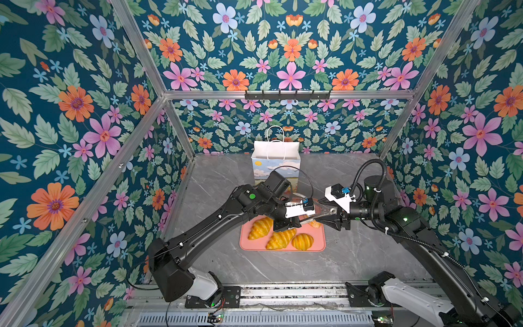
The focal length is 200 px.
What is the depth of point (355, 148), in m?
1.237
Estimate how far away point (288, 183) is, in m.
0.575
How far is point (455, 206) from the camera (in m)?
0.774
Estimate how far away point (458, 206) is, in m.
0.758
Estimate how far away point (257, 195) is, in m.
0.510
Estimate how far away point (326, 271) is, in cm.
81.8
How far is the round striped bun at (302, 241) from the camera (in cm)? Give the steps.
Physical size ≈ 8.9 cm
Opposite edges: (293, 236), (312, 246)
Size in the image = √((312 - 293)² + (246 - 236)²) = 21 px
Distance = focal length × physical size / size in the image = 200 × 8.9 / 21 = 84.8 cm
